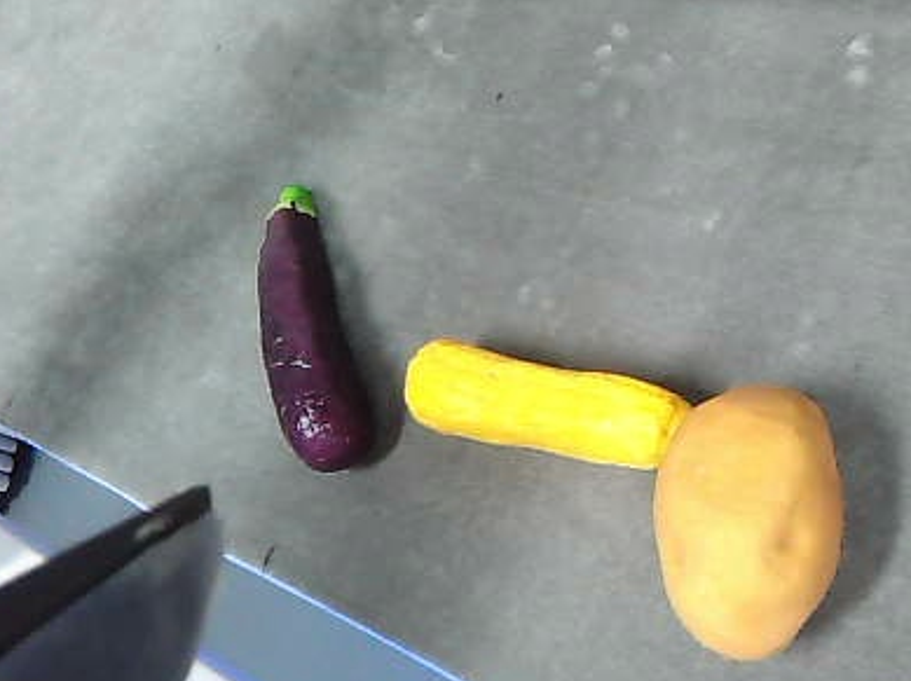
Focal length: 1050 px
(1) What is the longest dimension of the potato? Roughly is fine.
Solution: Approximately 4 inches.
